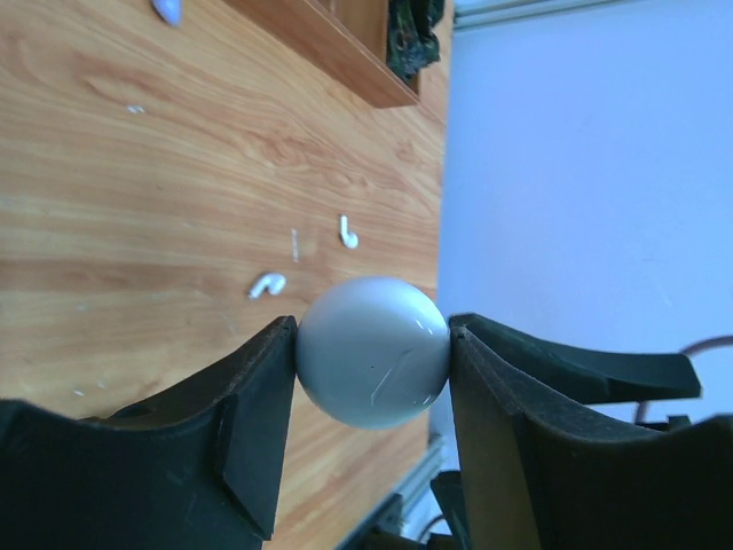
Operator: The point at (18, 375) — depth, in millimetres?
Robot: ~186 millimetres.
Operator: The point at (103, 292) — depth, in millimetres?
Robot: ~217 millimetres.
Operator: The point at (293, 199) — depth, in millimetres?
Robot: ~352 millimetres.
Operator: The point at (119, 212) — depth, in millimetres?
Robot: ~222 millimetres.
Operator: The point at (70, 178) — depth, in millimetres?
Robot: ~200 millimetres.
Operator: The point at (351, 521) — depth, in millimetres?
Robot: ~478 millimetres.
